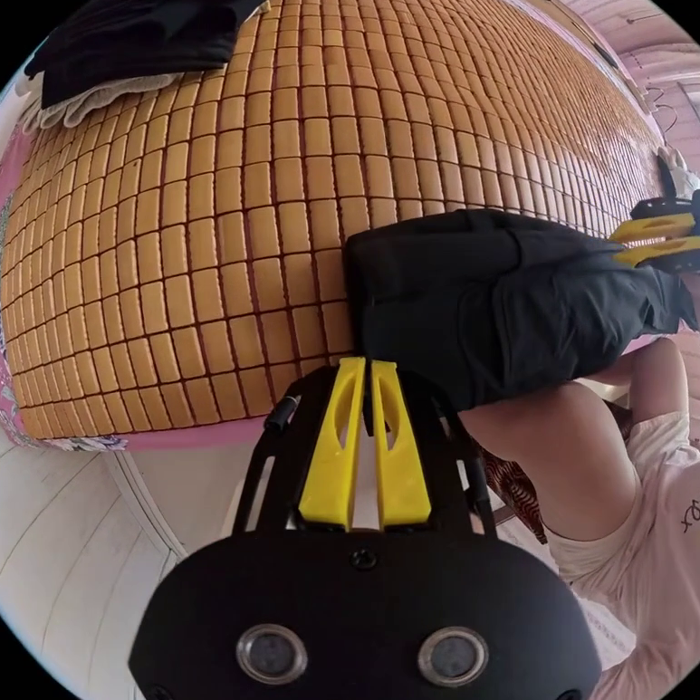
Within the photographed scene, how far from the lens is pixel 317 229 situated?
0.203 meters

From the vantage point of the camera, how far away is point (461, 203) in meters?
0.219

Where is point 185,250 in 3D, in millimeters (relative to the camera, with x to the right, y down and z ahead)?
(-143, -85, 186)

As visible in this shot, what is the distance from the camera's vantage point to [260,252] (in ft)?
0.649

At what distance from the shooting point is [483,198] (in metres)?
0.221

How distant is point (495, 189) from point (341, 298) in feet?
0.704

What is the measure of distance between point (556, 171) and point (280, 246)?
0.386 meters

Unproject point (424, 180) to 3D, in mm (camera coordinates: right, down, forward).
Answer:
(68, -165, 209)

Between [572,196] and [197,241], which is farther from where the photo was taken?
[572,196]

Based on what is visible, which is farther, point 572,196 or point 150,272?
point 572,196

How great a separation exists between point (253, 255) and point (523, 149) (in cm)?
34.9

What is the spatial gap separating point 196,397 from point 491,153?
40.0cm

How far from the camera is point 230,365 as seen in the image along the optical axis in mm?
207

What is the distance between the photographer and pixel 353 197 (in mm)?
201

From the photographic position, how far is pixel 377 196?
206 mm

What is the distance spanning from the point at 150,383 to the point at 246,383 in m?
0.096

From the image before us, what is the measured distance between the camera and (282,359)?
8.46 inches

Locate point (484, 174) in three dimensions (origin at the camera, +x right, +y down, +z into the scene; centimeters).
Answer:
(14.3, -19.6, 21.7)

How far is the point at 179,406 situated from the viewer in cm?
20.3

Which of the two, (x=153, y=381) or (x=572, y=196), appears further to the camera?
(x=572, y=196)

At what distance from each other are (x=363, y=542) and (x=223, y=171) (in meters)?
0.267
